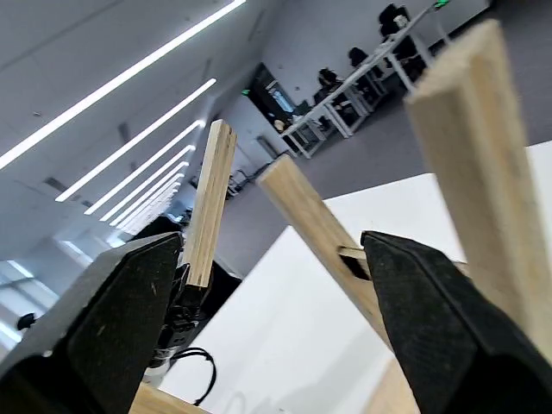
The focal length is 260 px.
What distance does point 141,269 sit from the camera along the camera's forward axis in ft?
0.234

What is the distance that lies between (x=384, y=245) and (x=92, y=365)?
0.267 ft

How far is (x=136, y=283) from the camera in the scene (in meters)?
0.069

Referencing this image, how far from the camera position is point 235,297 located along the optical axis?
71.5 cm

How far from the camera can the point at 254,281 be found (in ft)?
2.292

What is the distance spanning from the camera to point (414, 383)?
0.224 ft

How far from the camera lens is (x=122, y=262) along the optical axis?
66 mm

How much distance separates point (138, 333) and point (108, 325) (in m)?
0.013

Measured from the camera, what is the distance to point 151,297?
77mm

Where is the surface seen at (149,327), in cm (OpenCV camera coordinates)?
(-3.6, 3.0, 7.5)

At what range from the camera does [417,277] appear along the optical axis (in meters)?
0.065

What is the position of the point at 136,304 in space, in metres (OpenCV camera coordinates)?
(-0.036, 0.022, 0.069)

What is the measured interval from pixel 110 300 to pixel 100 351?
0.035ft

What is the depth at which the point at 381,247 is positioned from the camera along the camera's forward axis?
85 millimetres

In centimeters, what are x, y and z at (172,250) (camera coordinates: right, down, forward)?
(-3.5, 1.0, 9.2)
